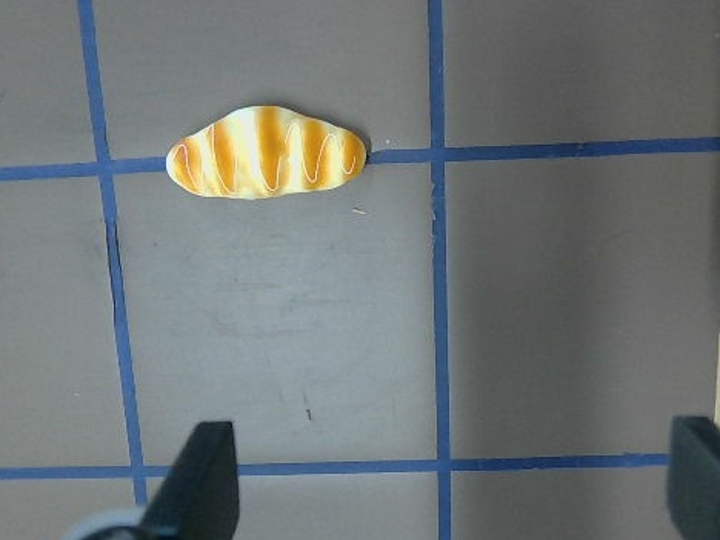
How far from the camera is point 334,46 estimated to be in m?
0.49

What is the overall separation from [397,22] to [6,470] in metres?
0.46

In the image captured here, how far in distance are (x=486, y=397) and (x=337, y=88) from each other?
25.2cm

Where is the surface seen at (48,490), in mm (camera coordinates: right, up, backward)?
(-245, -174, -585)

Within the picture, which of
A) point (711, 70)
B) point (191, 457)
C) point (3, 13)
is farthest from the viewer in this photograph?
point (3, 13)

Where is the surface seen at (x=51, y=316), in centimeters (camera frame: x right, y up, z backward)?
(-23.0, -3.4, -55.2)

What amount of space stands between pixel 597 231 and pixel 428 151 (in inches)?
5.27

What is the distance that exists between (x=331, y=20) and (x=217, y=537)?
419 mm

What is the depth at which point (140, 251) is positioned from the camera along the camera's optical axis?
53.5cm

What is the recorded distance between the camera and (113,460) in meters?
0.57

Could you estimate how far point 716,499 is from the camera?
0.12 meters

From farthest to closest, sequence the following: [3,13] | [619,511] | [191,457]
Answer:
[619,511] > [3,13] > [191,457]

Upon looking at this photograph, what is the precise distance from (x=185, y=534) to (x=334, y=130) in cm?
39.7

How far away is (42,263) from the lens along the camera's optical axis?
54.3cm

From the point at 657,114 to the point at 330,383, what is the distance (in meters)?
0.30

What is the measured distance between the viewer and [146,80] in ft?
1.67

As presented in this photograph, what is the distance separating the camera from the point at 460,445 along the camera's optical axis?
550 mm

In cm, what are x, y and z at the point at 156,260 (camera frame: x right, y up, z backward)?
(-14.9, 0.7, -53.6)

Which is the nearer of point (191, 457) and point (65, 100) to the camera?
point (191, 457)

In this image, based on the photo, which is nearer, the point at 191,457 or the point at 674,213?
the point at 191,457

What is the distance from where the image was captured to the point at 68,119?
518 millimetres

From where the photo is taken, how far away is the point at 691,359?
521 millimetres

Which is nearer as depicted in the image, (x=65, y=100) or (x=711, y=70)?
(x=711, y=70)
